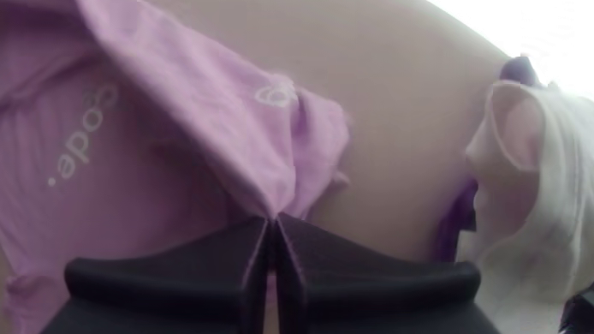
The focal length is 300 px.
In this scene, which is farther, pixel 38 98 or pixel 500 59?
pixel 500 59

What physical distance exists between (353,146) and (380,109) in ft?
0.120

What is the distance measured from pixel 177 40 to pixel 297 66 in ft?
0.297

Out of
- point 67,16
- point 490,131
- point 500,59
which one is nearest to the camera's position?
point 490,131

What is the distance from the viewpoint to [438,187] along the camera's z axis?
207 mm

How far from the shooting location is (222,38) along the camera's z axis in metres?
0.212

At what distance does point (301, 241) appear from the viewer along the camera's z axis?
72 millimetres

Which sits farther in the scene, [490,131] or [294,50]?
[294,50]

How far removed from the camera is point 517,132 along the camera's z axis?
10.6 cm

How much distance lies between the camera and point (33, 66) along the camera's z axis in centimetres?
17.9

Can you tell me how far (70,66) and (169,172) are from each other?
0.463 ft

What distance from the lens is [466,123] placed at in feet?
0.709

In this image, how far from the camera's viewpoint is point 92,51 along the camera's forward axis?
191mm

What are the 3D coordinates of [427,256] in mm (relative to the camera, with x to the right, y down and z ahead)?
(99, 68, 199)

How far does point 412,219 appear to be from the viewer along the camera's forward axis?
0.202 m

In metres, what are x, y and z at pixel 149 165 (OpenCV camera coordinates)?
(-0.104, 0.000, 0.189)

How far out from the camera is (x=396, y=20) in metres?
0.225

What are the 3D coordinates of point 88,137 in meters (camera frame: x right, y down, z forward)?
(-0.162, -0.020, 0.187)

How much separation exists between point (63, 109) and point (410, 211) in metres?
0.291

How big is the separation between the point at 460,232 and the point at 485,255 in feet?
0.110

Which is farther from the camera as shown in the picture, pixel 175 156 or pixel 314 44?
pixel 314 44

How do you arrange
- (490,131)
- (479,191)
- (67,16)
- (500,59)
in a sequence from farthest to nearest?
(500,59) → (67,16) → (479,191) → (490,131)

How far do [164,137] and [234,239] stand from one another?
14.6cm
